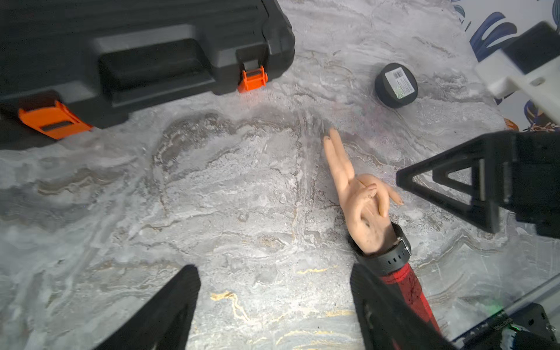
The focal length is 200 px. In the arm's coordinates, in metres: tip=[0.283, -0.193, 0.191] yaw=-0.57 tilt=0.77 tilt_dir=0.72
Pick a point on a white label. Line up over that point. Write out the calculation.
White label: at (396, 85)
Going straight down, the gripper lands at: (241, 243)
Offset right in the picture ≈ 0.276 m
Offset up in the picture ≈ 0.259 m
Picture right, in the arm's axes = (cos(yaw), sin(yaw)) = (cos(-0.57), sin(-0.57)) = (0.842, -0.540)
Picture up, in the arm's axes = (-sin(yaw), cos(yaw)) = (0.540, 0.842)
Move = offset right × picture right + offset up × picture up = 0.276 × (0.842, -0.540) + 0.259 × (0.540, 0.842) = (0.372, 0.069) m
New position = tip + move = (0.283, -0.193) + (0.372, 0.069) = (0.655, -0.124) m
Distance to move = √(0.372² + 0.069²) = 0.378 m
Lined up before the move (within 0.02 m)? 0.378 ≥ 0.02, so no
